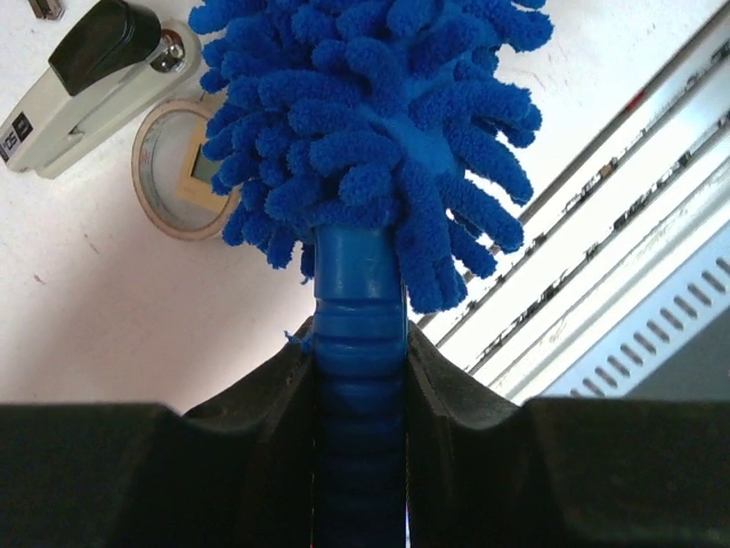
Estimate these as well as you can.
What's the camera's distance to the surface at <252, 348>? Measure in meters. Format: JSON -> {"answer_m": 0.330}
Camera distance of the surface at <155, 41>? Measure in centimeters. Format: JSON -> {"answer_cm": 26.4}
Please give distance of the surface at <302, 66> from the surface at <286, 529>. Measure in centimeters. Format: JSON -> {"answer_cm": 10.0}
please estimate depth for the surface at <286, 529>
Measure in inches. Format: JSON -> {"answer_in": 3.1}
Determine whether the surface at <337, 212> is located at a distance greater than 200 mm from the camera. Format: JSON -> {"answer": false}
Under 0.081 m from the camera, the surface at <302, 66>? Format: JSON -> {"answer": false}
